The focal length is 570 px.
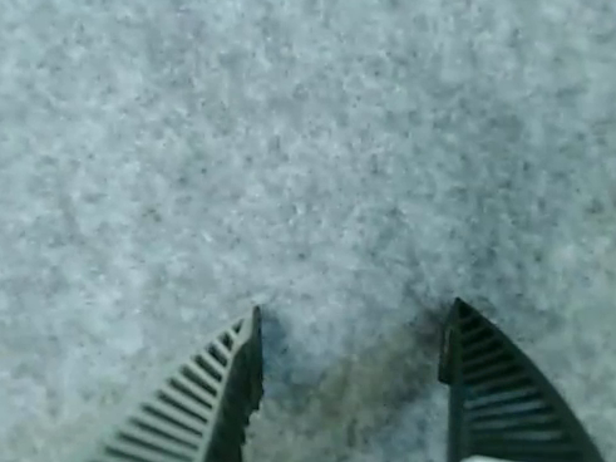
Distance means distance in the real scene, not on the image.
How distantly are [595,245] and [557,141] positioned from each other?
28 millimetres

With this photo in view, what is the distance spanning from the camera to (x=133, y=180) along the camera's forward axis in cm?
13.5

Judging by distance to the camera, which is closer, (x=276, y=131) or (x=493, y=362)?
(x=493, y=362)

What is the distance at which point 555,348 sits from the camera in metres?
0.15

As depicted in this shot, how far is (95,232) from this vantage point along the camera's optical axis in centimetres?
13.9

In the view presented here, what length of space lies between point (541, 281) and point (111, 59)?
11.4cm

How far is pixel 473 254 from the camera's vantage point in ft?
0.45

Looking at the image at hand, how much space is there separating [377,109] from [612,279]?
71mm

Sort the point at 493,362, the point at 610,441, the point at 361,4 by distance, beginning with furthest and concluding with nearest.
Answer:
the point at 610,441 → the point at 361,4 → the point at 493,362

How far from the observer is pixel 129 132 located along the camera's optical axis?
0.13 m

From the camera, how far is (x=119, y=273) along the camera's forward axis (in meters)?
0.14

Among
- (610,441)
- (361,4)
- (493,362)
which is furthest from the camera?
(610,441)

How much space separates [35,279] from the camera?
143 millimetres

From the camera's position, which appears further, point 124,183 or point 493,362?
point 124,183

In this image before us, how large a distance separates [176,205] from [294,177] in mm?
29

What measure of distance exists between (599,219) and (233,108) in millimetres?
89

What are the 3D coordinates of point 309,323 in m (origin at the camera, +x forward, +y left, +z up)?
(0.144, 0.000, -0.023)

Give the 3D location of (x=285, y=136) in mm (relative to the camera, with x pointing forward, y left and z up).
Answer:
(131, 5, 22)

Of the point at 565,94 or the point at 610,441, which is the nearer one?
the point at 565,94

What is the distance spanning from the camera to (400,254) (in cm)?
13.8

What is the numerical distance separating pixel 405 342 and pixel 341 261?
2.7 centimetres

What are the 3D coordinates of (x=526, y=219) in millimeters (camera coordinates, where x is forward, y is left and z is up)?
(135, -52, 3)

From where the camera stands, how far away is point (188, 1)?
0.404ft
